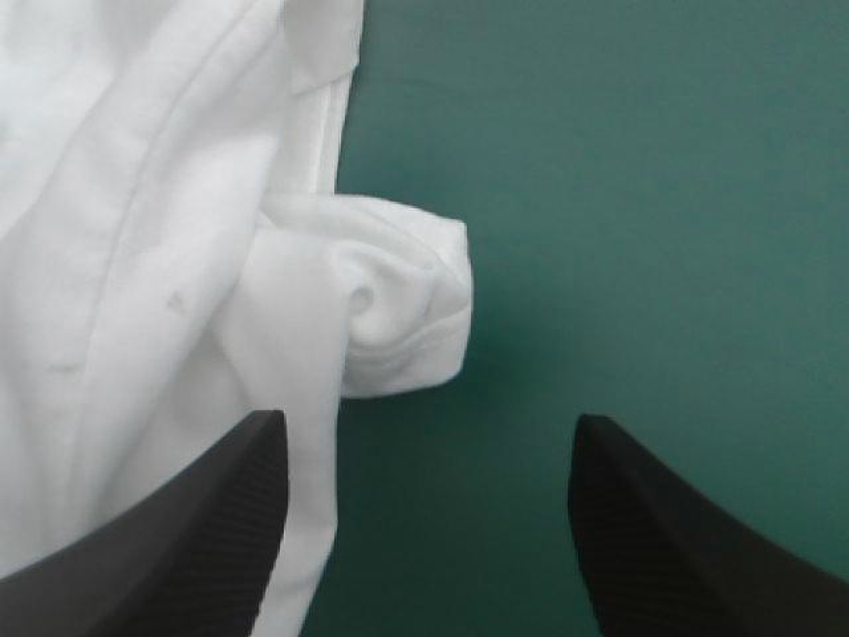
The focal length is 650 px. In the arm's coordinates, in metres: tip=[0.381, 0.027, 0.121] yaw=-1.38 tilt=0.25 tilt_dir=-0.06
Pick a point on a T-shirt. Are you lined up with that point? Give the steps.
T-shirt: pixel (398, 299)
Where the gripper would land: (416, 394)
Error right in the picture ~ -0.005 m
Error up in the picture ~ 0.026 m
Picture right, in the arm's axes = (cos(yaw), sin(yaw)) = (cos(-1.38), sin(-1.38)) = (0.190, -0.982)
Picture up, in the arm's axes = (-sin(yaw), cos(yaw)) = (0.982, 0.190)
Move = error right * picture right + error up * picture up = -0.005 * (0.190, -0.982) + 0.026 * (0.982, 0.190) = (0.025, 0.010) m
Goal = tip + move = (0.381, 0.027) + (0.025, 0.010) = (0.406, 0.037) m
Distance to move = sqrt(0.025**2 + 0.010**2) = 0.027 m
Lined up (within 0.02 m)? 0.027 >= 0.02, so no
